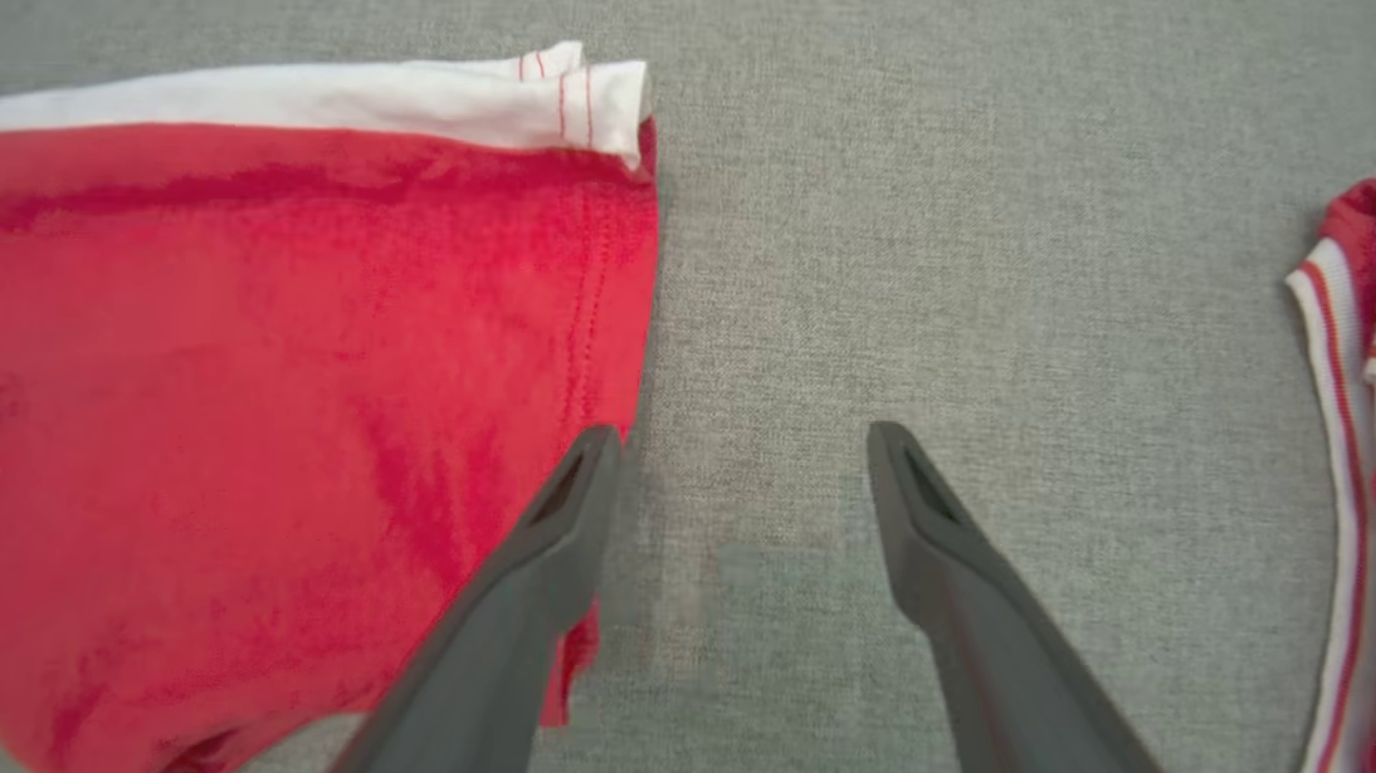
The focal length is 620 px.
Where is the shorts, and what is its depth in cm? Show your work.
Position in the image: (254, 419)
Edge pixels: (286, 65), (286, 737)
Span in pixels = 737 - 65 = 672 px
Physical span ≈ 14.5 cm
Depth = focal length * physical span / span in pixels = 620 * 14.5 / 672 = 13.4 cm
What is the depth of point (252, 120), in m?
0.13
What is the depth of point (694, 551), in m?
0.14
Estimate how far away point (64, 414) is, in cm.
13.8
